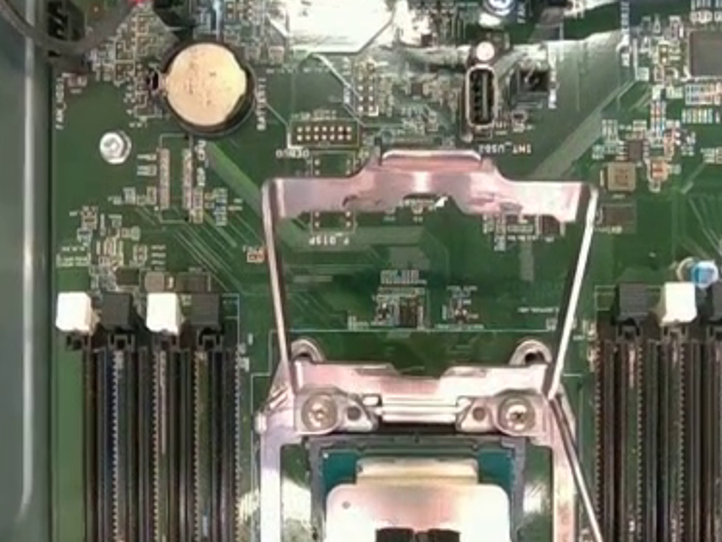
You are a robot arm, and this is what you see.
What's the depth to the cpu cover at pixel (x=427, y=186)?
About 0.177 m from the camera.
How much distance lies between the cpu cover at pixel (x=427, y=186) and the green motherboard at pixel (x=630, y=199), point to point?
Best guess: 0.050 m.
Looking at this photo, what's the depth of point (x=352, y=461)?
The camera is 0.180 m from point (x=352, y=461).
Determine the distance from point (x=699, y=195) to point (x=251, y=213).
0.109 m
Depth reading at point (x=699, y=195)?
I'd say 0.183 m.
what's the real distance point (x=352, y=461) to point (x=174, y=390)
Just about 0.046 m.
